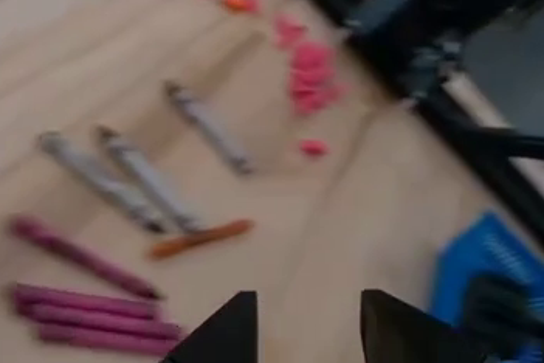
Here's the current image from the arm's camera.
Best lateral move for the gripper to line up with the magenta crayon seen at column 28, row 228: left.
Horizontal direction the pink crayon seen at column 28, row 293 must be moved in the image to align with the gripper: right.
In the camera's frame, moving the grey-white crayon seen at column 81, row 165 to where the magenta crayon seen at column 28, row 228 is takes 0.015 meters left, 0.038 meters down and 0.037 meters back.
Considering only the image's vertical axis, the way the pink crayon seen at column 28, row 293 lies from the grey-white crayon seen at column 81, row 165 is down.
